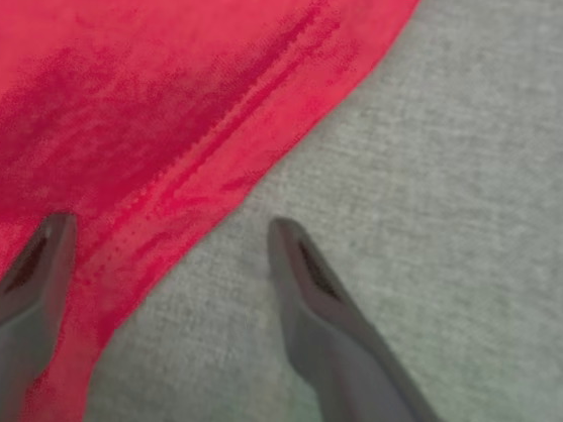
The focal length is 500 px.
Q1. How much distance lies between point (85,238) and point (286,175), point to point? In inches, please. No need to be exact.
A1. 2 in

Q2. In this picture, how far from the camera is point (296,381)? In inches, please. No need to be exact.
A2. 4 in

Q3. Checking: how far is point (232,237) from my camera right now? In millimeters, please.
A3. 102 mm

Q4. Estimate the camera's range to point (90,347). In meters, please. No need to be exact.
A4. 0.09 m

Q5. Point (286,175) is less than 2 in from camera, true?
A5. no

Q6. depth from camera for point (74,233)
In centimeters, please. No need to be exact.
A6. 9 cm

